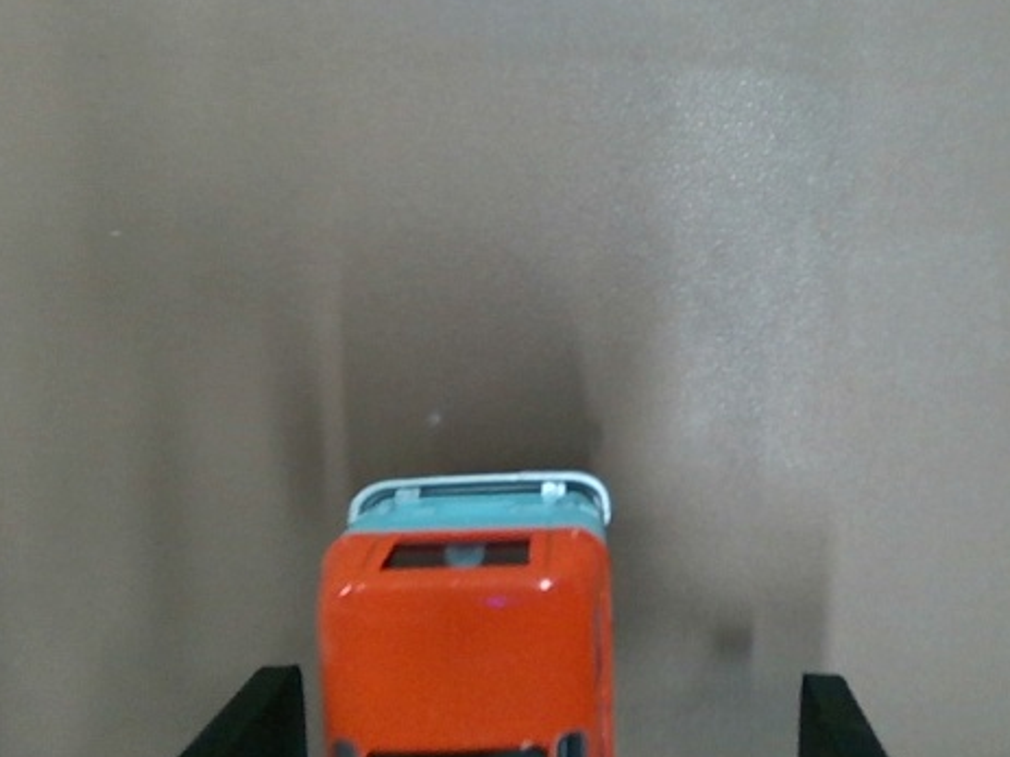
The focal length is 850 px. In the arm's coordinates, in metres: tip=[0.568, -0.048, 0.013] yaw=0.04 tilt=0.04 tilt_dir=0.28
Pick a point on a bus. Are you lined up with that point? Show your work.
Bus: pixel (467, 679)
Where the gripper would land: (560, 694)
Error right in the picture ≈ -0.012 m
Error up in the picture ≈ 0.021 m
Picture right, in the arm's axes = (cos(yaw), sin(yaw)) = (cos(0.04), sin(0.04)) = (0.999, 0.040)
Picture up, in the arm's axes = (-sin(yaw), cos(yaw)) = (-0.040, 0.999)
Move = error right · picture right + error up · picture up = -0.012 · (0.999, 0.040) + 0.021 · (-0.040, 0.999) = (-0.013, 0.020) m
New position = tip + move = (0.568, -0.048) + (-0.013, 0.020) = (0.555, -0.028) m
Distance to move = √((-0.013)² + 0.020²) = 0.024 m
Lined up (within 0.02 m)? 0.024 ≥ 0.02, so no
